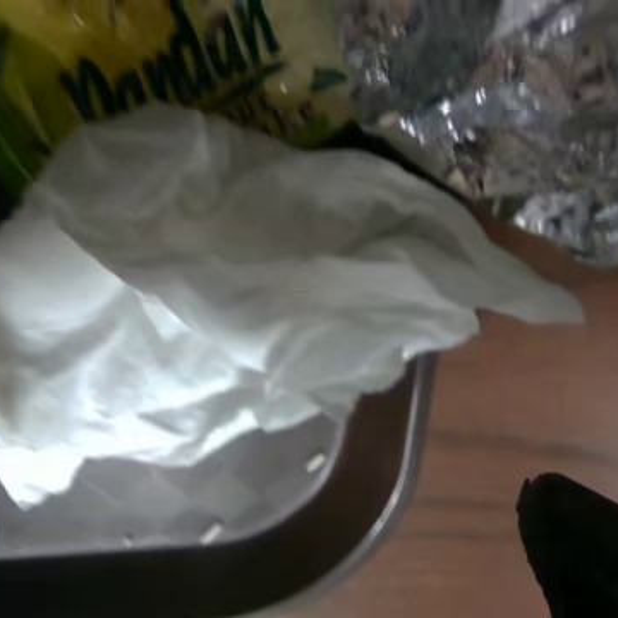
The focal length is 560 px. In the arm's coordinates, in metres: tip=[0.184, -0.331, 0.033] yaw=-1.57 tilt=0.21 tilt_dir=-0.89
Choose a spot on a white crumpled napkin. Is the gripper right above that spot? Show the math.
White crumpled napkin: pixel (201, 327)
Spot straight below the gripper: (233, 432)
Error right in the image ≈ -0.007 m
Error up in the image ≈ 0.028 m
Image right, in the arm's axes = (cos(yaw), sin(yaw)) = (cos(-1.57), sin(-1.57)) = (0.001, -1.000)
Image up, in the arm's axes = (-sin(yaw), cos(yaw)) = (1.000, 0.001)
Move = error right × image right + error up × image up = -0.007 × (0.001, -1.000) + 0.028 × (1.000, 0.001) = (0.028, 0.007) m
Target = tip + move = (0.184, -0.331) + (0.028, 0.007) = (0.212, -0.324) m
Distance to move = √(0.028² + 0.007²) = 0.029 m
Lined up (within 0.02 m)? 0.029 ≥ 0.02, so no
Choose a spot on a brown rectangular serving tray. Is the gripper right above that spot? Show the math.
Brown rectangular serving tray: pixel (390, 498)
Spot straight below the gripper: (233, 432)
Error right in the image ≈ 0.041 m
Error up in the image ≈ -0.028 m
Image right, in the arm's axes = (cos(yaw), sin(yaw)) = (cos(-1.57), sin(-1.57)) = (0.001, -1.000)
Image up, in the arm's axes = (-sin(yaw), cos(yaw)) = (1.000, 0.001)
Move = error right × image right + error up × image up = 0.041 × (0.001, -1.000) + (-0.028) × (1.000, 0.001) = (-0.028, -0.041) m
Target = tip + move = (0.184, -0.331) + (-0.028, -0.041) = (0.156, -0.372) m
Distance to move = √((-0.028)² + (-0.041)²) = 0.050 m
Lined up (within 0.02 m)? 0.050 ≥ 0.02, so no
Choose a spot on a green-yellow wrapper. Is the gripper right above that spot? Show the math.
Green-yellow wrapper: pixel (150, 60)
Spot straight below the gripper: (233, 432)
Error right in the image ≈ -0.015 m
Error up in the image ≈ 0.072 m
Image right, in the arm's axes = (cos(yaw), sin(yaw)) = (cos(-1.57), sin(-1.57)) = (0.001, -1.000)
Image up, in the arm's axes = (-sin(yaw), cos(yaw)) = (1.000, 0.001)
Move = error right × image right + error up × image up = -0.015 × (0.001, -1.000) + 0.072 × (1.000, 0.001) = (0.072, 0.015) m
Target = tip + move = (0.184, -0.331) + (0.072, 0.015) = (0.256, -0.316) m
Distance to move = √(0.072² + 0.015²) = 0.074 m
Lined up (within 0.02 m)? 0.074 ≥ 0.02, so no
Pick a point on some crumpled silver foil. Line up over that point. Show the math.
Crumpled silver foil: pixel (562, 103)
Spot straight below the gripper: (233, 432)
Error right in the image ≈ 0.052 m
Error up in the image ≈ 0.066 m
Image right, in the arm's axes = (cos(yaw), sin(yaw)) = (cos(-1.57), sin(-1.57)) = (0.001, -1.000)
Image up, in the arm's axes = (-sin(yaw), cos(yaw)) = (1.000, 0.001)
Move = error right × image right + error up × image up = 0.052 × (0.001, -1.000) + 0.066 × (1.000, 0.001) = (0.066, -0.052) m
Target = tip + move = (0.184, -0.331) + (0.066, -0.052) = (0.250, -0.383) m
Distance to move = √(0.066² + (-0.052)²) = 0.084 m
Lined up before moving (within 0.02 m)? 0.084 ≥ 0.02, so no
